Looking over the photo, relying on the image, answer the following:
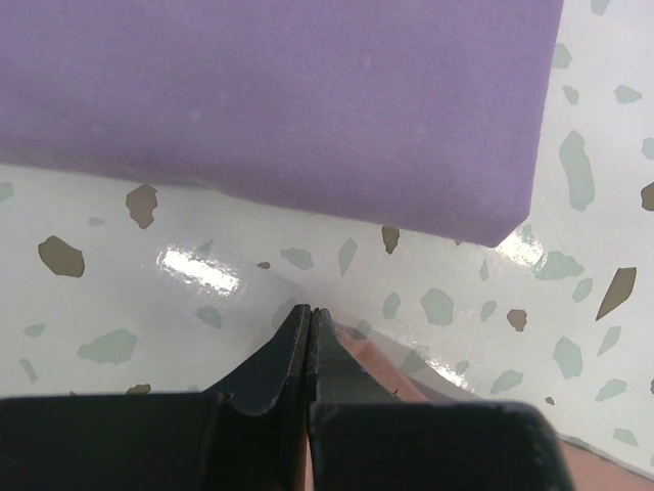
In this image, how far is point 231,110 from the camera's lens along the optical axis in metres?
0.122

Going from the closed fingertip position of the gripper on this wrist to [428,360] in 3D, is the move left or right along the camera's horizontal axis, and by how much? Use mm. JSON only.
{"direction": "right", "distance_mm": 50}

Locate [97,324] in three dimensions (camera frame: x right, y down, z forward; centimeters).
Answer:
(-9.7, 3.1, 16.2)

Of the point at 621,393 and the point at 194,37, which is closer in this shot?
the point at 194,37

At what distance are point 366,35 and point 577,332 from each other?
152 mm

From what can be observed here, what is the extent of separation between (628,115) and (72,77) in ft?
0.658

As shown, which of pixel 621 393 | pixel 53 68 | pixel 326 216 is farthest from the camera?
pixel 621 393

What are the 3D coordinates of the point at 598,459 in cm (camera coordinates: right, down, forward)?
(12.5, 9.9, 18.6)

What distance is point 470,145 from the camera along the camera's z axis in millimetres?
131

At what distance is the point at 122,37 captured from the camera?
0.116 metres

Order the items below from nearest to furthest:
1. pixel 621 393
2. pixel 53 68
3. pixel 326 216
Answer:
pixel 53 68
pixel 326 216
pixel 621 393

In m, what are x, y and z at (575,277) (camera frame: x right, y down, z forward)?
(0.104, 0.012, 0.170)

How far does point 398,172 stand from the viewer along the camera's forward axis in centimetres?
13.0

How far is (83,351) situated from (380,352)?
0.124 meters

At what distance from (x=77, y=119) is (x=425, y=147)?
108mm

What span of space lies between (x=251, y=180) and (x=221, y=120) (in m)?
0.021

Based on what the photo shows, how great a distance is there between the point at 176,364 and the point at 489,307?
135mm

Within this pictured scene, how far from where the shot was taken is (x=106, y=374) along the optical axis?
0.166 m

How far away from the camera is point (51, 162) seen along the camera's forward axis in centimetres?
13.1

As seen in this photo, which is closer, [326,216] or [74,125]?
[74,125]

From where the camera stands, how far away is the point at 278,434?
0.175ft

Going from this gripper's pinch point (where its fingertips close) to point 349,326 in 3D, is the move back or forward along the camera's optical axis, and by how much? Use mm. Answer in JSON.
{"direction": "forward", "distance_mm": 20}

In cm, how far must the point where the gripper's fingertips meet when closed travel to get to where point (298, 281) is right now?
2.0

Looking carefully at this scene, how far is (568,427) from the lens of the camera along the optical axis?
183 mm

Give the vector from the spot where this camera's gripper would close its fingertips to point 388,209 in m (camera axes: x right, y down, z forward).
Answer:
(0.027, -0.038, -0.010)

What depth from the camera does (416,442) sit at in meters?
0.031
